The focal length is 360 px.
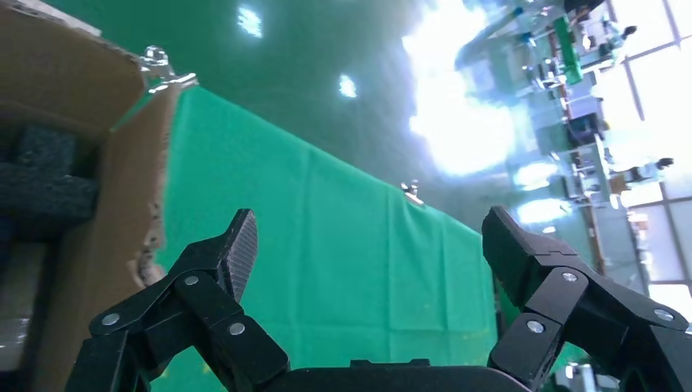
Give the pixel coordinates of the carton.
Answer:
[106,220]

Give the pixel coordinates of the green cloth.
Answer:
(326, 269)

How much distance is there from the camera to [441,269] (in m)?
1.02

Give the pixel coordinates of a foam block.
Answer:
[45, 191]
